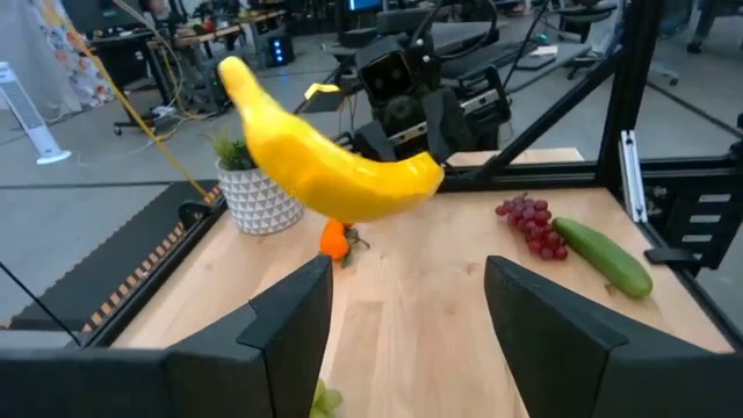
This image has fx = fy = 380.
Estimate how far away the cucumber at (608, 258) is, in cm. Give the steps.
Physical span ~ 15.0 cm
Edges: (563, 218), (648, 293)
Span in pixels = sqrt((648 - 563)**2 + (293 - 218)**2) = 113 px
Distance = focal length * physical span / span in pixels = 380 * 15.0 / 113 = 50.4 cm
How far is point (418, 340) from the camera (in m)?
0.44
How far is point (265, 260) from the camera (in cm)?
60.5
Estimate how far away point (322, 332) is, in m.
0.09
